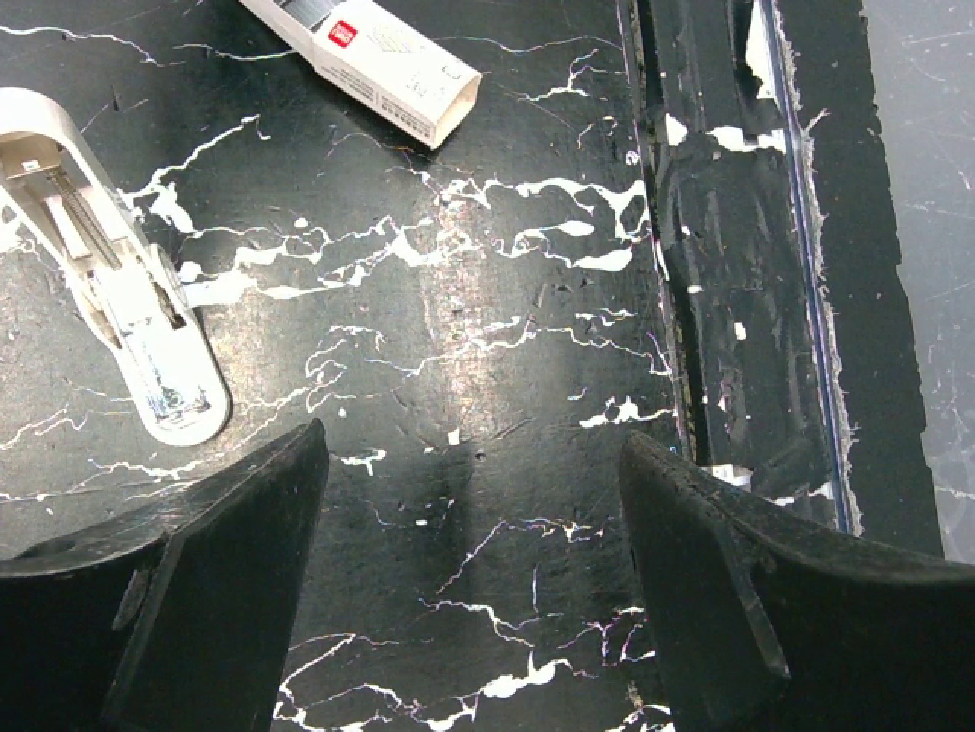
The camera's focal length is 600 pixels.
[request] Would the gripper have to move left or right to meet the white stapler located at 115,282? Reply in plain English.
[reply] In the photo, the white stapler located at 115,282 is found to the left of the gripper.
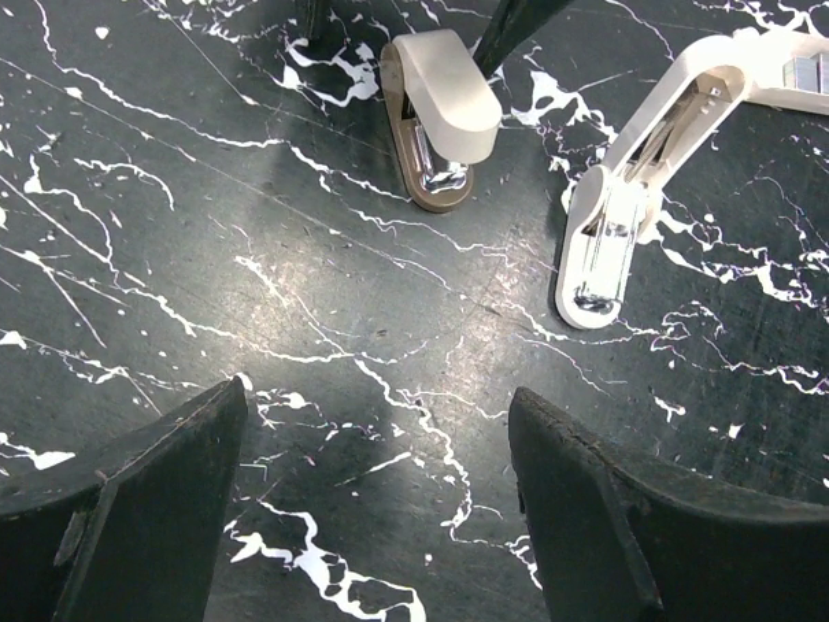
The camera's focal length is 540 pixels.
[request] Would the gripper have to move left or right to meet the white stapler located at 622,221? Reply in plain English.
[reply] In the photo, the white stapler located at 622,221 is found to the right of the gripper.
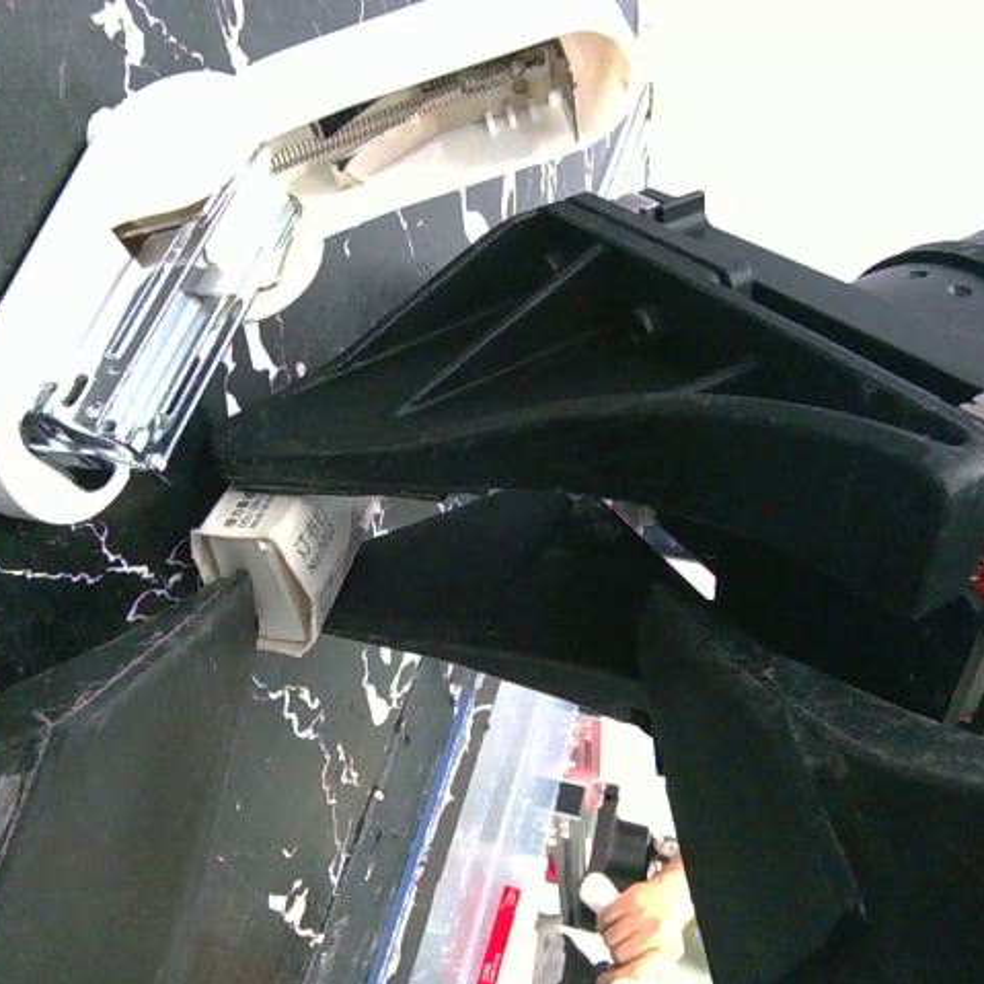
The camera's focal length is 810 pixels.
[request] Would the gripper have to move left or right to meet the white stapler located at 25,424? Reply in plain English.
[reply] In the photo, the white stapler located at 25,424 is found to the left of the gripper.
